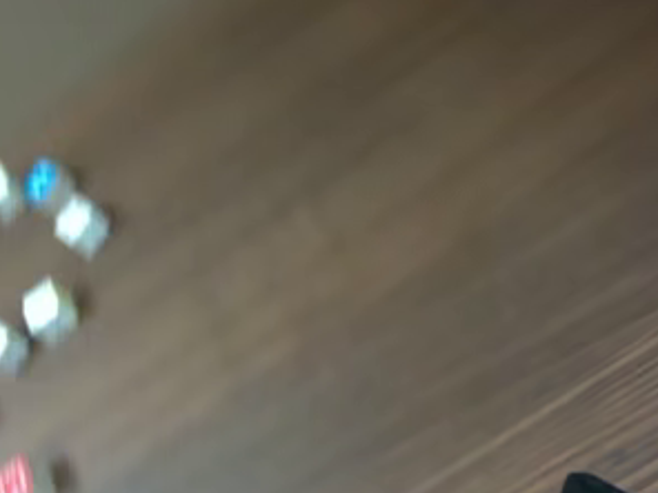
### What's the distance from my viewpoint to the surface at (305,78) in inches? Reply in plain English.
24.3 inches or so.

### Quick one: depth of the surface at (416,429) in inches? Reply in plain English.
Close to 18.0 inches.

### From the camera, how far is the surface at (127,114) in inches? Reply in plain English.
It's about 26.5 inches away.

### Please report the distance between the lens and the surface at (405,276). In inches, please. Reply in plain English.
Looks like 19.9 inches.

